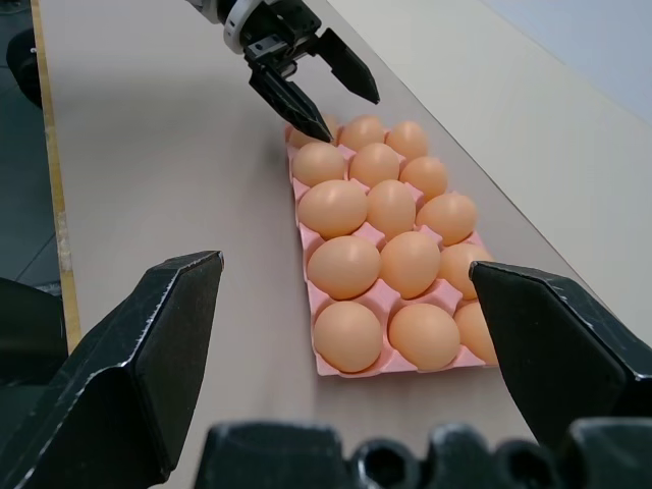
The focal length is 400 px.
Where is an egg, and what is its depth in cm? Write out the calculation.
Pixel: (347, 331)
Edges: (323, 311), (373, 361)
Apparent size = sqrt((373 - 323)^2 + (361 - 311)^2) = 71 px
Real size ≈ 4.0 cm
Distance from the camera = focal length * real size / apparent size = 400 * 4.0 / 71 = 22.5 cm
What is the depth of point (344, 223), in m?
0.274
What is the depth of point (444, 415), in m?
0.245
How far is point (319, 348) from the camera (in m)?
0.226
